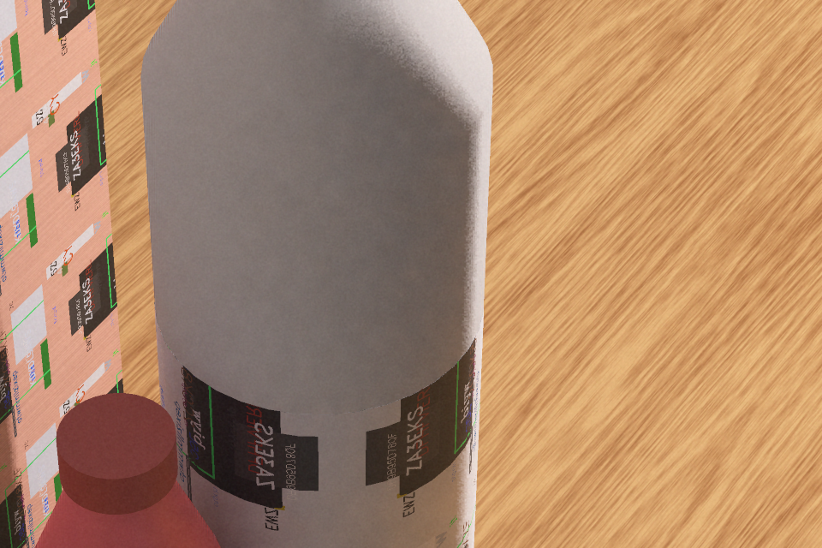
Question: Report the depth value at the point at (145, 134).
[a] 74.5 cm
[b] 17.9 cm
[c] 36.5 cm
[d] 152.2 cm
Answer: a

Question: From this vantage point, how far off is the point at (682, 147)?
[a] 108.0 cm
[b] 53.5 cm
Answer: a

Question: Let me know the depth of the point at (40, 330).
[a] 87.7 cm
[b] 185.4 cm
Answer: a

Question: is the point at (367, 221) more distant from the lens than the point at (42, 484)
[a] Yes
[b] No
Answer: b

